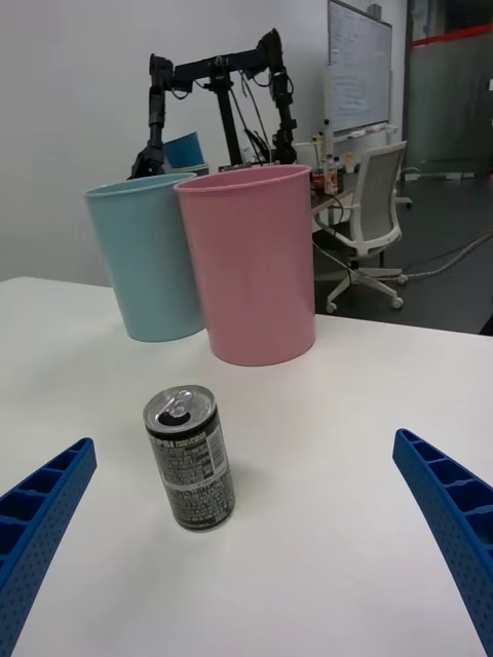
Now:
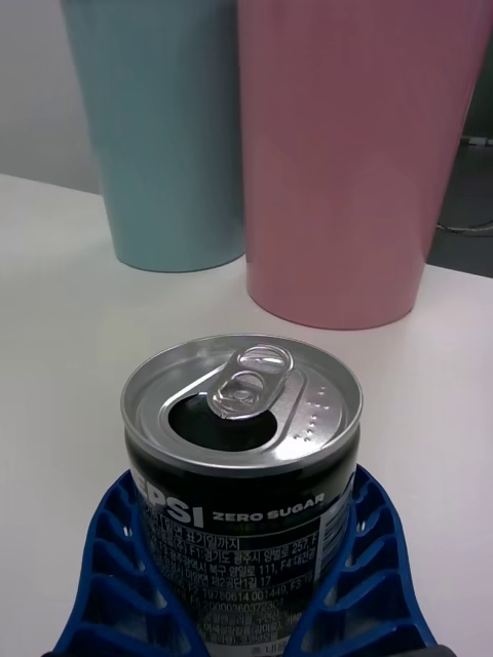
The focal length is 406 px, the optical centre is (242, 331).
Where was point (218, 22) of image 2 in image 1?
[172, 201]
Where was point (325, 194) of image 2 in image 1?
[235, 293]
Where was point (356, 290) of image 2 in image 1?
[266, 341]
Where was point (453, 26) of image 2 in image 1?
[277, 213]
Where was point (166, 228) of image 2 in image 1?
[157, 314]
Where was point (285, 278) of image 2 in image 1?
[226, 339]
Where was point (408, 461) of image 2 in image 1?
[283, 428]
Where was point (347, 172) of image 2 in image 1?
[244, 281]
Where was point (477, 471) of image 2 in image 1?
[316, 429]
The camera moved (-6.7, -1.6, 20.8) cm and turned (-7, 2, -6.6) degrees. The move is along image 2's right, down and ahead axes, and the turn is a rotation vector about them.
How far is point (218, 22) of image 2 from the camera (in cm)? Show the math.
Match in image 1: (172, 201)
Lens distortion: too large to triangulate
Depth ≈ 29.3 cm
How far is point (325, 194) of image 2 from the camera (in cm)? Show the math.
Match in image 1: (235, 293)
Lens distortion: small
With the camera's turn undone = (235, 293) rotated by (7, -2, 6.6) degrees = (228, 241)
Parallax in x = 228 - 325 = -97 px
Pixels from centre = 228 - 242 = -14 px
Depth = (focal length × move right - pixels from centre × move ahead) / parallax = (406 × (-6.7) - (-14) × 20.8) / (-97) = (-2720.2 - (-291.2)) / (-97) = -2429 / (-97) = 25.0 cm
